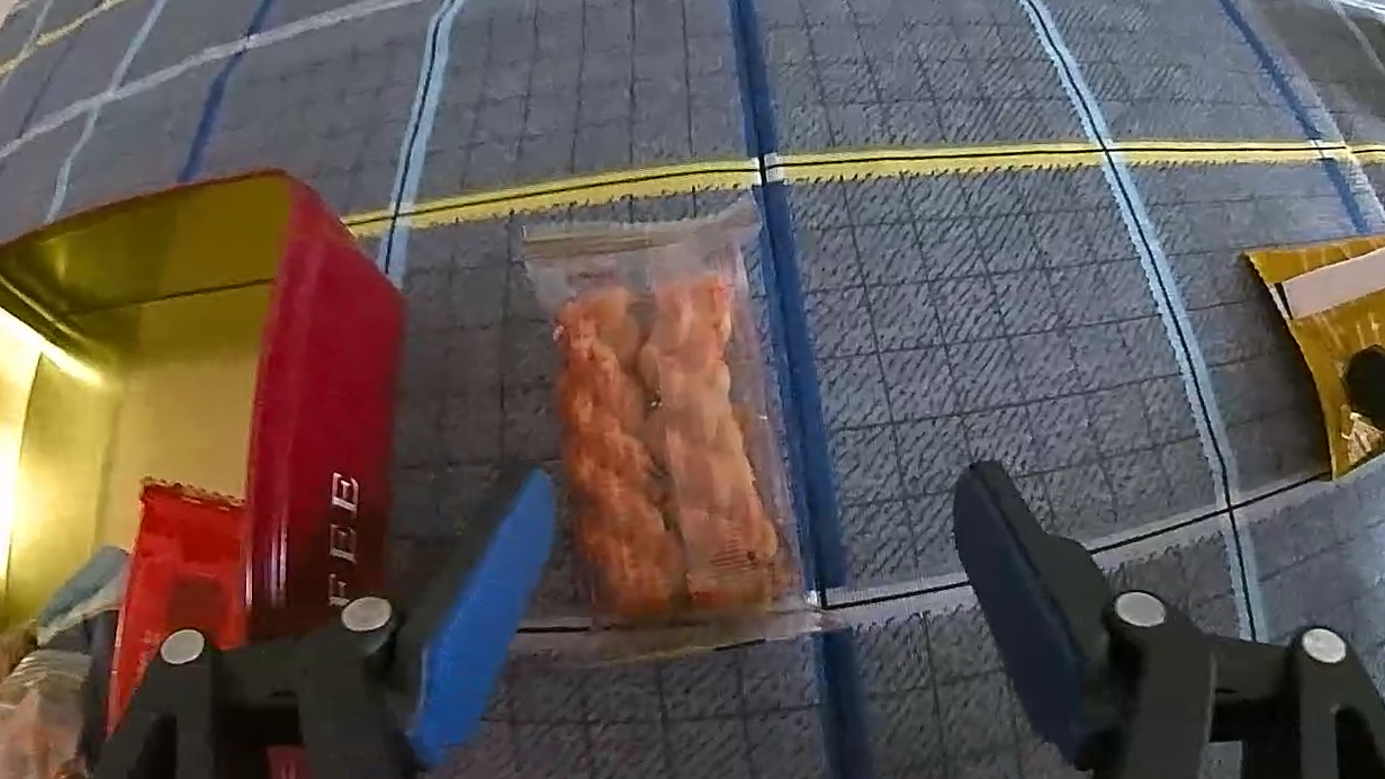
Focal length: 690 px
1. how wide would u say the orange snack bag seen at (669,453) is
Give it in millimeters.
approximately 44 mm
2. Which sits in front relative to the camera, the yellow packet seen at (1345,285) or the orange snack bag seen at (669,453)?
the orange snack bag
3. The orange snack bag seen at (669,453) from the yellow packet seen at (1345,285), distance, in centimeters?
approximately 20.2 cm
